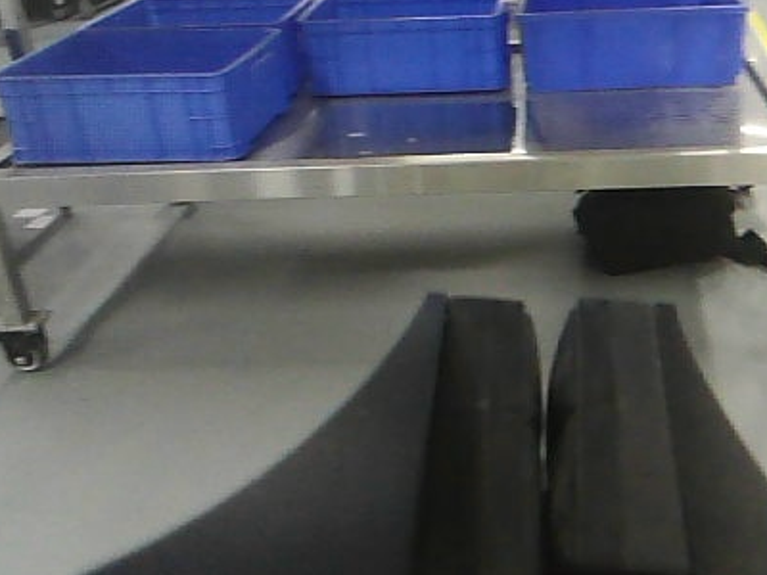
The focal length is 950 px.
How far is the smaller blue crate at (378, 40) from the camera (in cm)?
195.6
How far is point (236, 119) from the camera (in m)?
1.669
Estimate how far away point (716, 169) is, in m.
1.587
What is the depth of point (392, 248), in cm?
216.2
